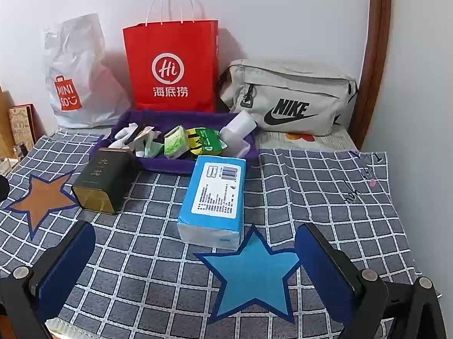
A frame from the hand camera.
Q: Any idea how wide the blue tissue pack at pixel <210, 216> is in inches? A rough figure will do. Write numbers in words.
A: Four inches
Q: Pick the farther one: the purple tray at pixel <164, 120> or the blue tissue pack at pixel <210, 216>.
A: The purple tray
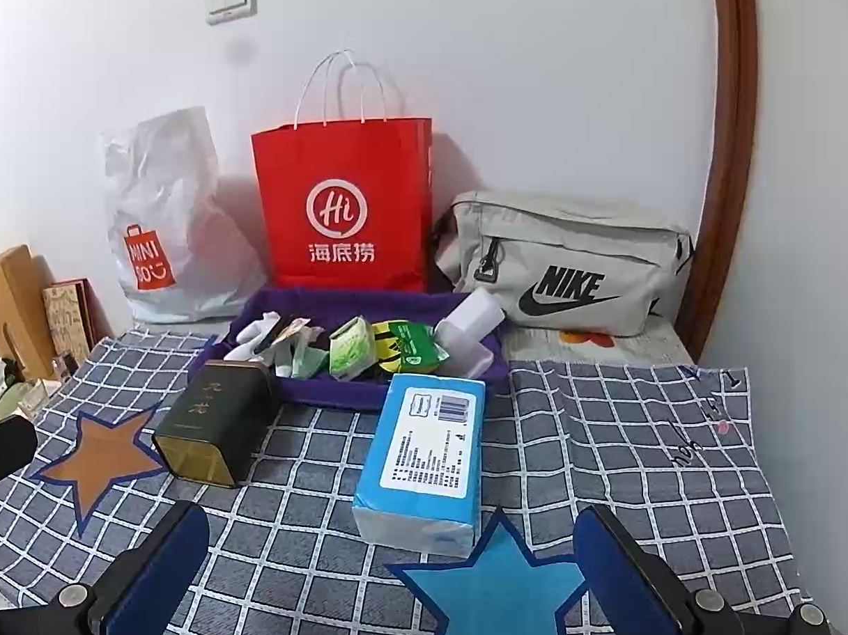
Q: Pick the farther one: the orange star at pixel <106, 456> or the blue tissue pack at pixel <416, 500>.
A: The orange star
